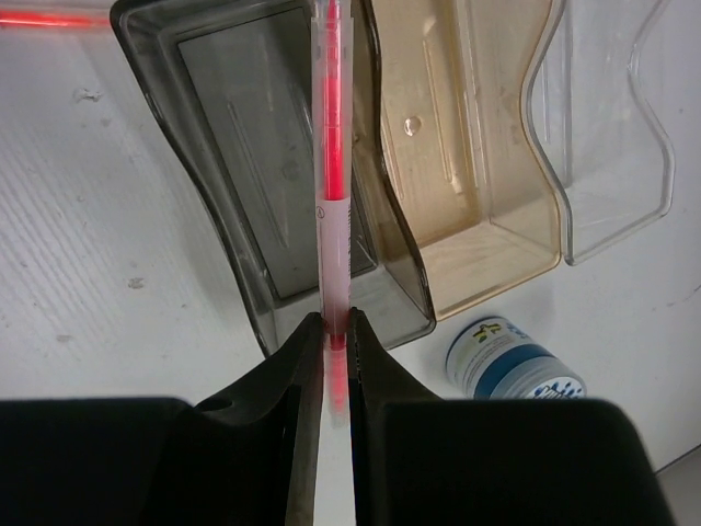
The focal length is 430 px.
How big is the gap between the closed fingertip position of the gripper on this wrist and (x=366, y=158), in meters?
0.113

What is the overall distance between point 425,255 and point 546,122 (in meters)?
0.113

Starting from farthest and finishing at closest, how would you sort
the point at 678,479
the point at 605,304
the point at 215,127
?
the point at 678,479 → the point at 605,304 → the point at 215,127

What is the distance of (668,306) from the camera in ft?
1.284

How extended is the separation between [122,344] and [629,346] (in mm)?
413

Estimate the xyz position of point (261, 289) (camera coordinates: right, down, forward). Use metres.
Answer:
(-0.050, 0.013, 0.239)

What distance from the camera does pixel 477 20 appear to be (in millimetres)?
216

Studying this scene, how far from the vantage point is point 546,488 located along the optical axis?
1.17 inches

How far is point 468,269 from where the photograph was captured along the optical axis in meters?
0.240

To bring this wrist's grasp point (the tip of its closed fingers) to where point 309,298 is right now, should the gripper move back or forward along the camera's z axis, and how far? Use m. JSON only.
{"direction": "forward", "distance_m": 0.104}

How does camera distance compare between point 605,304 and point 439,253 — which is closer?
point 439,253

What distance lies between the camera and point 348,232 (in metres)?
0.124

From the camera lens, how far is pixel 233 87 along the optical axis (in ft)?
0.650

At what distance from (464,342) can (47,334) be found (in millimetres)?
249

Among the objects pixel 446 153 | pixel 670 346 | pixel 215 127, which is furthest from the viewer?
pixel 670 346

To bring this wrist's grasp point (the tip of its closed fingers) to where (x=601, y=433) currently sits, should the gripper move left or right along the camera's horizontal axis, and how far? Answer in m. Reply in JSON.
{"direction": "right", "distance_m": 0.024}

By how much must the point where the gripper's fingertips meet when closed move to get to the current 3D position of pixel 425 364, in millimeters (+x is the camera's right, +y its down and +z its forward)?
(58, 51, 163)

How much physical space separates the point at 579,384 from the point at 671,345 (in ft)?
0.751

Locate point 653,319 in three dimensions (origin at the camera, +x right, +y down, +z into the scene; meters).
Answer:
(0.274, 0.048, 0.391)

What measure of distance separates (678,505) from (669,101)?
52.7cm

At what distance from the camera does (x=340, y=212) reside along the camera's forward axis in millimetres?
118

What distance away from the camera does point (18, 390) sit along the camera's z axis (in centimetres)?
21.9

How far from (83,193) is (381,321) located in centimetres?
15.2

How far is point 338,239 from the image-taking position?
12.2cm

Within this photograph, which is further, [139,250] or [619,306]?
[619,306]

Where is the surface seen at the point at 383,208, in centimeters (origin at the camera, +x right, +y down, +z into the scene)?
(1.6, -3.0, 22.8)

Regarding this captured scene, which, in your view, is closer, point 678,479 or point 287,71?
point 287,71
